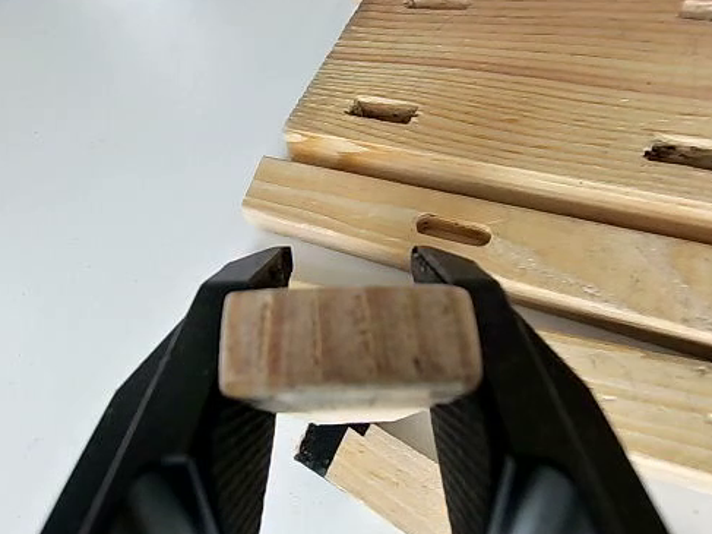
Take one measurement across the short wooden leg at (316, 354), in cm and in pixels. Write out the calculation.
Physical size ≈ 3.5 cm
Opposite edges: (219, 357), (479, 350)
Size in pixels = sqrt((479 - 219)^2 + (357 - 350)^2) = 260 px
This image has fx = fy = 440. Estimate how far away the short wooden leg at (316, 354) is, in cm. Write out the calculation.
Depth = focal length * physical size / size in pixels = 440 * 3.5 / 260 = 5.9 cm
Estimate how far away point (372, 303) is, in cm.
6.3
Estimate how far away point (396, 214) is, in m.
0.199
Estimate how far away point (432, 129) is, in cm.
20.9
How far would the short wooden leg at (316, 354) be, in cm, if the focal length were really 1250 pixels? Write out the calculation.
Depth = focal length * physical size / size in pixels = 1250 * 3.5 / 260 = 16.8 cm
